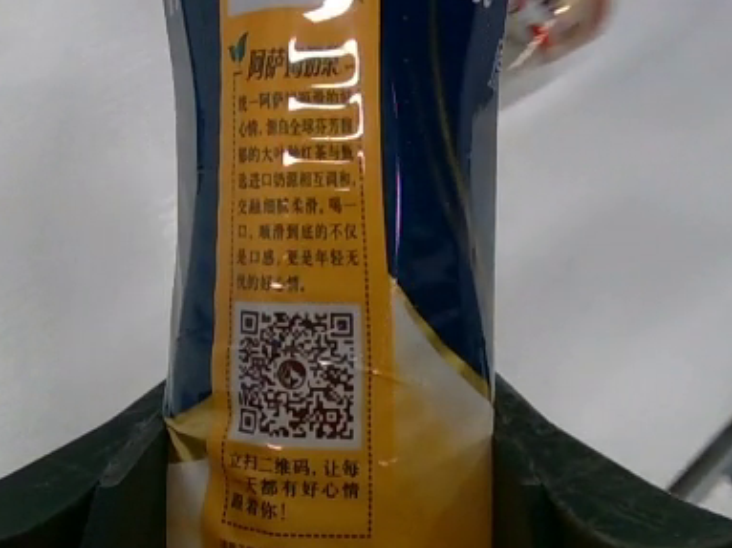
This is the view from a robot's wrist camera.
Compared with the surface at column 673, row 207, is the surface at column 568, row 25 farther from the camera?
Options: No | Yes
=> No
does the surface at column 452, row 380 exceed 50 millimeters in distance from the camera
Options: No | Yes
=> Yes
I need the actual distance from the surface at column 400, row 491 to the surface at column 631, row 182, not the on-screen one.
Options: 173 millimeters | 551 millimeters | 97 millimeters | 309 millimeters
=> 309 millimeters
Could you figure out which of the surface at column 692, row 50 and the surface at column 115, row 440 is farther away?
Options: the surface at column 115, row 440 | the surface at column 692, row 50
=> the surface at column 692, row 50
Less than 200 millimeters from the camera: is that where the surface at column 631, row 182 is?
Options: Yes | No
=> No
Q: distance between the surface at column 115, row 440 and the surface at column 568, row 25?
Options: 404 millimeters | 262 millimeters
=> 262 millimeters
